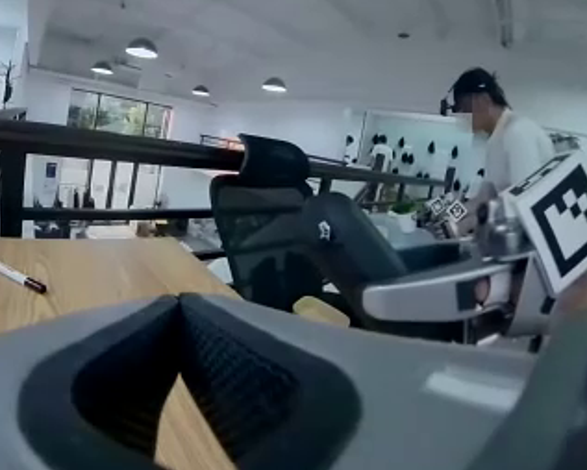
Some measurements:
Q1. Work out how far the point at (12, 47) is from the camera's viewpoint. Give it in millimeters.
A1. roughly 1977 millimeters

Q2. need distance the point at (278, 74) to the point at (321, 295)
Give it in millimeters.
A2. roughly 6027 millimeters

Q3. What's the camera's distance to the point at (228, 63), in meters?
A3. roughly 5.611 meters

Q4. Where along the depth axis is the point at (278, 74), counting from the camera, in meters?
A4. roughly 5.746 meters

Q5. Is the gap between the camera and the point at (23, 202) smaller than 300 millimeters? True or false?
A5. false

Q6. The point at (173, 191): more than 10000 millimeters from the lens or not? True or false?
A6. false

